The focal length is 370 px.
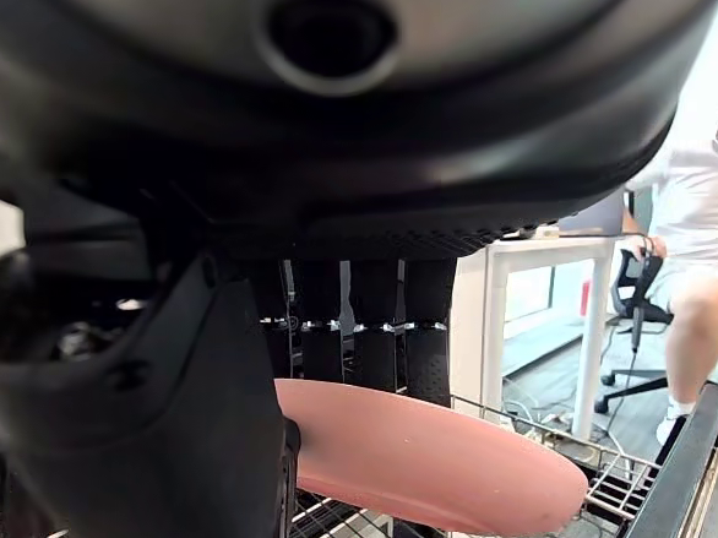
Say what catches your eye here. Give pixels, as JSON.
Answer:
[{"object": "pink plate", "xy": [430, 460]}]

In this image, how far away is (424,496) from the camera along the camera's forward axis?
0.085 meters

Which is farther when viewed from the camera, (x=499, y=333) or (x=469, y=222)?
(x=499, y=333)

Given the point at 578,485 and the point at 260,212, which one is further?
the point at 578,485

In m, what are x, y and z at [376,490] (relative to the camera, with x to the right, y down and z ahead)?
(0.004, 0.054, 0.087)

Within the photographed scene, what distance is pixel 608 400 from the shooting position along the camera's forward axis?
132.8cm

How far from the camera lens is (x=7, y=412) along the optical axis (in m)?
0.043

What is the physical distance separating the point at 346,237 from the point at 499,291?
0.733 metres

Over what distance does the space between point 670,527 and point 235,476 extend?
1.039ft

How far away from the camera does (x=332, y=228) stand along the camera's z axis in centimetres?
6.8

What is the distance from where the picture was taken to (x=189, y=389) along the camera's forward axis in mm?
52

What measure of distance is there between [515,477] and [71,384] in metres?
0.094

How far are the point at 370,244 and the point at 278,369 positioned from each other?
0.205 ft

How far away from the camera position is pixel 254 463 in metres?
0.065

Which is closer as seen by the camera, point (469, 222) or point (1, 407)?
point (1, 407)

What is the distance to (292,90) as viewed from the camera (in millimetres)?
47

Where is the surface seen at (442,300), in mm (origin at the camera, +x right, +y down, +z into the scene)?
(28, 11, 122)

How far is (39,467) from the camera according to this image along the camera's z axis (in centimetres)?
4.6
